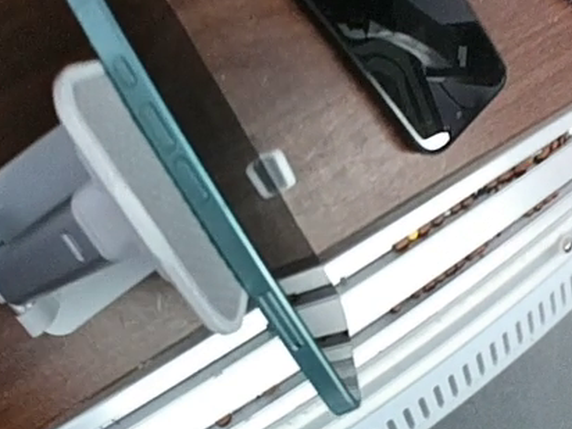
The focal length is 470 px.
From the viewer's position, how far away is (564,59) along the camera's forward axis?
239mm

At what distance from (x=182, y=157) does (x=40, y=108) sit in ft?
0.314

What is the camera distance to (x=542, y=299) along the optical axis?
259mm

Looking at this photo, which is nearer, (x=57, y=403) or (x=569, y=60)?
(x=57, y=403)

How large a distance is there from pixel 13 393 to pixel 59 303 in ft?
0.191

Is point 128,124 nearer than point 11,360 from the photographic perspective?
Yes

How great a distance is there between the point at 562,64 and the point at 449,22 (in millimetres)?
98

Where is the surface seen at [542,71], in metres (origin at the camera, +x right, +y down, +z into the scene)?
(0.145, -0.086, 0.234)

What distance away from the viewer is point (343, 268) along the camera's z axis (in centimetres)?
21.1

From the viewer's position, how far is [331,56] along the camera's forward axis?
0.634ft

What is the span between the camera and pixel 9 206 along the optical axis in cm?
15.3

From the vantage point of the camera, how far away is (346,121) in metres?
0.201

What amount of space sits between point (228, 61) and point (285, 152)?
0.044 m

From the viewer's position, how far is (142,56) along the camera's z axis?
0.098m

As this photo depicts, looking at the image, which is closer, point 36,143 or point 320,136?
point 36,143

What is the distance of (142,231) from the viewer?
83mm

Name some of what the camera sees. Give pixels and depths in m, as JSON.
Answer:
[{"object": "dark phone", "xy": [207, 156], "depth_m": 0.112}, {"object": "white phone stand", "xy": [54, 253], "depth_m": 0.118}]

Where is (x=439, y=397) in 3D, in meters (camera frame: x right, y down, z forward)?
(0.088, 0.104, 0.243)
